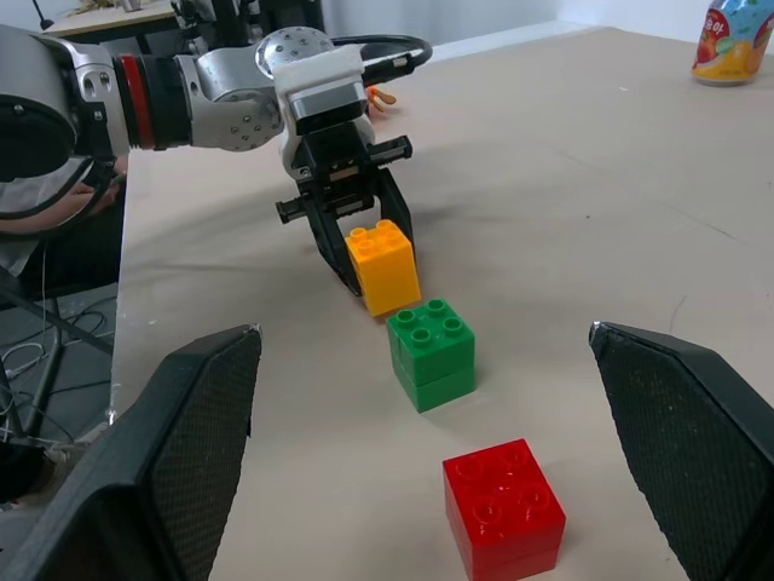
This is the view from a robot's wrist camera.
Question: Estimate the camera's range to the red cube at (503, 511).
Answer: 142 mm

Question: For a two-finger grasp, how wide is the green cube at (431, 341)?
Answer: 38 mm

Question: Give me the depth of the green cube at (431, 341).
Answer: 204 mm

Question: What's the length of the vector from the green cube at (431, 341) to the red cube at (503, 511)?
Answer: 78 mm

